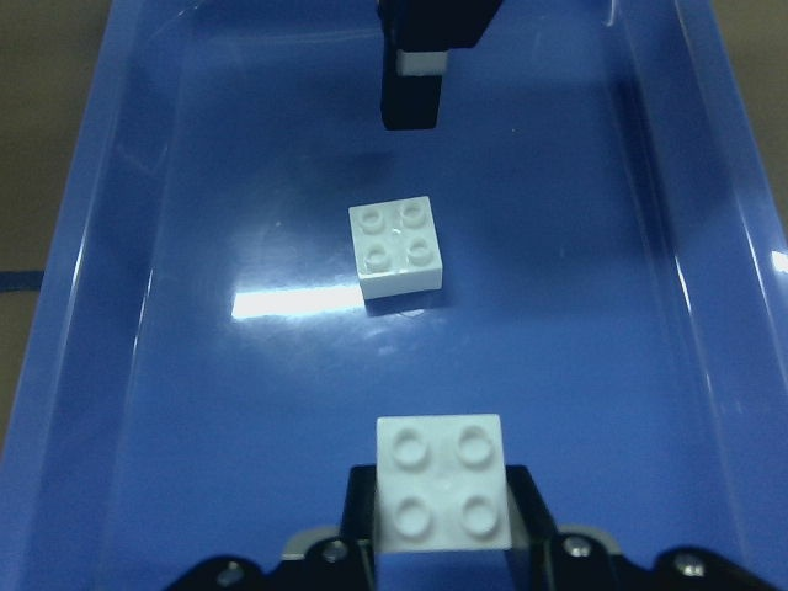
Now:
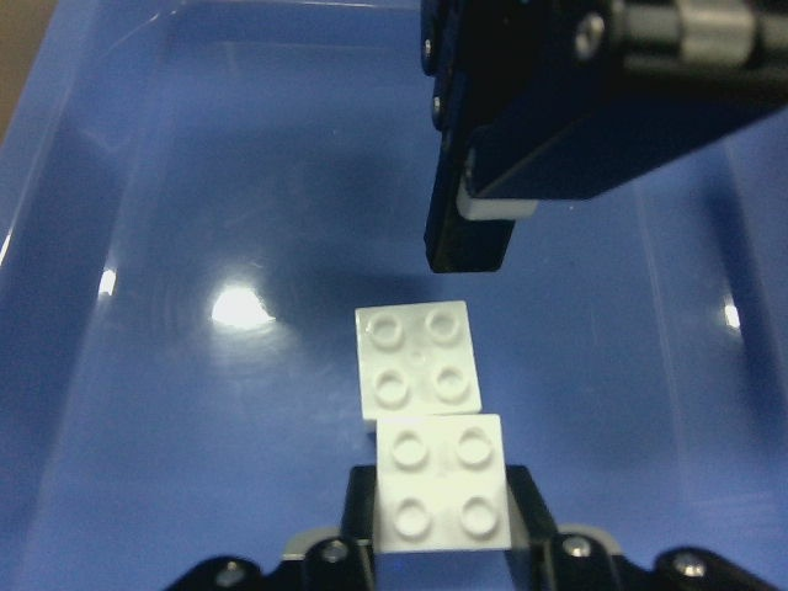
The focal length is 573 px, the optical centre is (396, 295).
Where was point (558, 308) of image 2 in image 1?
[504, 203]
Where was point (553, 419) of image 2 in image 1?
[502, 280]
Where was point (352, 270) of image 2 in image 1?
[347, 188]
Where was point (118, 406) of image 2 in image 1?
[183, 294]
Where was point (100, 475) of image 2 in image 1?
[174, 340]
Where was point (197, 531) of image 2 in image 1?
[247, 371]
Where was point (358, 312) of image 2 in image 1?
[351, 210]
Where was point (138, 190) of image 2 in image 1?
[182, 143]
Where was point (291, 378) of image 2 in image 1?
[306, 266]
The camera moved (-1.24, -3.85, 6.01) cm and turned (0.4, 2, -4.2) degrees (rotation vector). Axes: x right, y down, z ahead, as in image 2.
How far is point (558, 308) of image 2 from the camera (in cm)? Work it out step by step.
Same point in image 1: (504, 203)
Lens distortion: small
With the camera's turn undone = (504, 203) rotated by (-0.4, -2, 4.2) degrees = (490, 215)
Parallax in y = 215 - 308 = -93 px
Pixels from centre = 215 - 295 = -80 px
Depth = (focal length · move down - pixels from centre · move ahead) / parallax = (573 · (-3.85) - (-80) · 6.01) / (-93) = (-2206.05 - (-480.8)) / (-93) = -1725.25 / (-93) = 18.6 cm
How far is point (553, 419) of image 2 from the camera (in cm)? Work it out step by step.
Same point in image 1: (502, 280)
Lens distortion: small
With the camera's turn undone = (502, 280) rotated by (-0.4, -2, 4.2) degrees = (482, 291)
Parallax in y = 291 - 419 = -128 px
Pixels from centre = 291 - 295 = -4 px
Depth = (focal length · move down - pixels from centre · move ahead) / parallax = (573 · (-3.85) - (-4) · 6.01) / (-128) = (-2206.05 - (-24.04)) / (-128) = -2182.01 / (-128) = 17.0 cm
